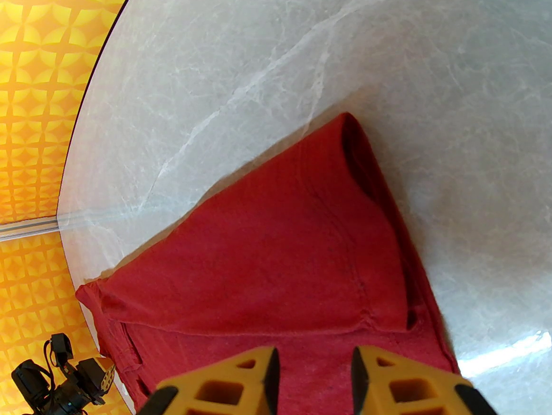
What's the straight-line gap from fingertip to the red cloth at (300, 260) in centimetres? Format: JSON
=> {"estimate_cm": 5.7}
